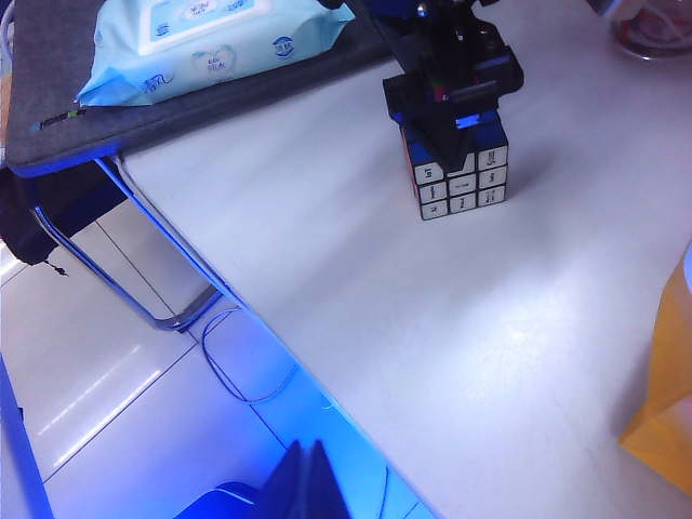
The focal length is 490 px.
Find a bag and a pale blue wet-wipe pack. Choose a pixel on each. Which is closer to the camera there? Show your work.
Bag: pixel (656, 437), depth ~ 22.0 cm
Pale blue wet-wipe pack: pixel (162, 49), depth ~ 39.0 cm
Comparison: 22.0 < 39.0
Closer: bag
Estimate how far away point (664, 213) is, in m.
0.309
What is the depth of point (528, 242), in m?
0.317
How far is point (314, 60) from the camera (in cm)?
42.0
